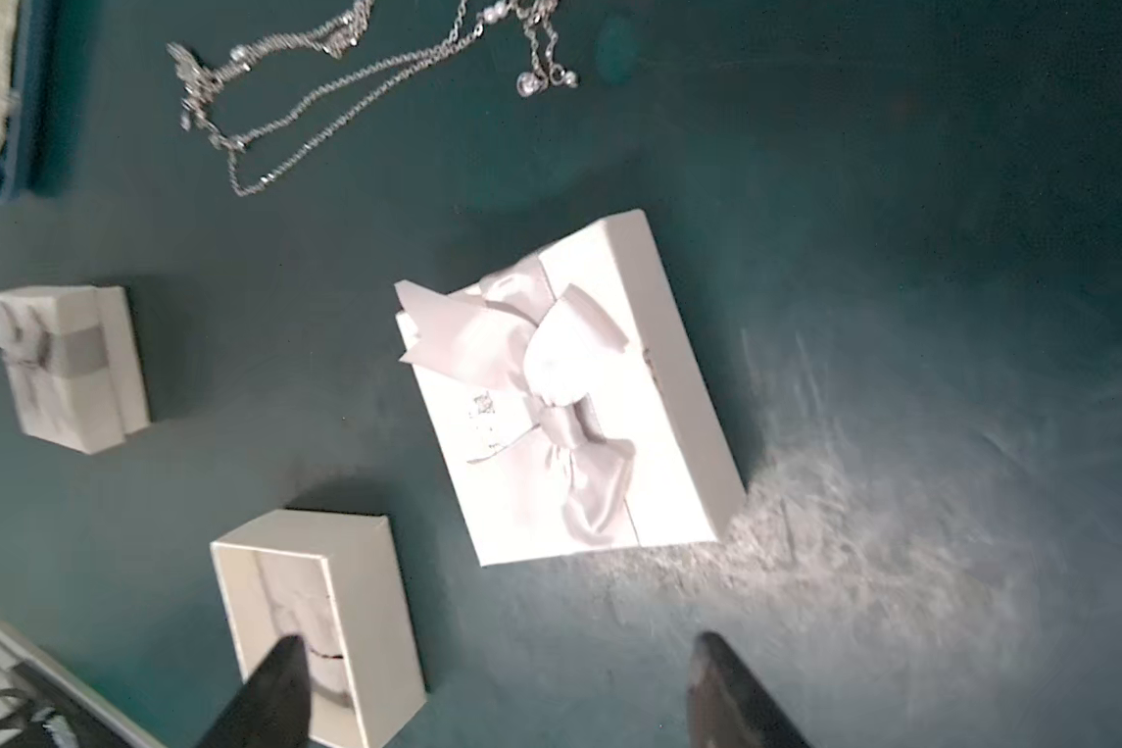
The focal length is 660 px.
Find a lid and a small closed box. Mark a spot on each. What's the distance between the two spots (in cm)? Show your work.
Lid: pixel (575, 399), depth: about 16.5 cm
Small closed box: pixel (75, 379), depth: about 31.8 cm
Difference across the image: about 22.1 cm
Depth difference = 31.8 - 16.5 = 15.3 cm
Total distance = sqrt(difference across the image^2 + depth difference^2) = sqrt(22.1^2 + 15.3^2) = 26.9 cm
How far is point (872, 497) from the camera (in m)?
0.152
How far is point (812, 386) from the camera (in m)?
0.157
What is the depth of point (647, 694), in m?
0.197
